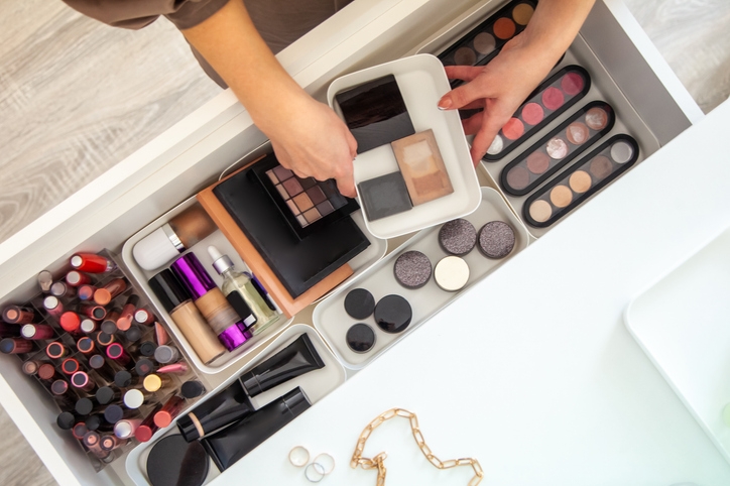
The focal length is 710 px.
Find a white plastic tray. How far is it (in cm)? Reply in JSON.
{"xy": [207, 263], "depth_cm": 78.2}
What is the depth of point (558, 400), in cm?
66.2
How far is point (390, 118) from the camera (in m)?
0.725
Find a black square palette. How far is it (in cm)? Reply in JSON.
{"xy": [303, 198], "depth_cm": 72.8}
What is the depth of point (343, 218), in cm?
74.8
